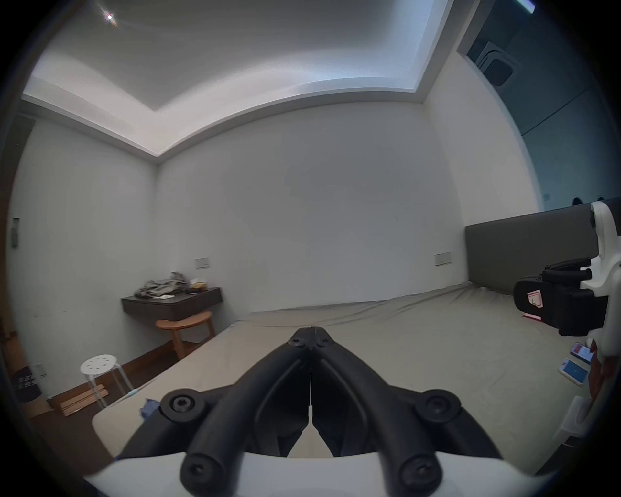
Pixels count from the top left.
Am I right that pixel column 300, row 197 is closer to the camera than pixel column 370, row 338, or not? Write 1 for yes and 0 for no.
0
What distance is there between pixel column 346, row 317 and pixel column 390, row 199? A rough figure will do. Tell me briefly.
~1.0 metres
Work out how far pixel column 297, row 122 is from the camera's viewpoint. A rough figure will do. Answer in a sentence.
The camera is 1.5 metres from pixel column 297, row 122.
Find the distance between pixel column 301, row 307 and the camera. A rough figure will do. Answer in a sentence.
It's about 1.5 metres away.
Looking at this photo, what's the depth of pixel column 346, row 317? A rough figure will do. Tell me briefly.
1.1 metres, roughly.
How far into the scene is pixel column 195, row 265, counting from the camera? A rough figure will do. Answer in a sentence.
Pixel column 195, row 265 sits about 1.6 metres away.
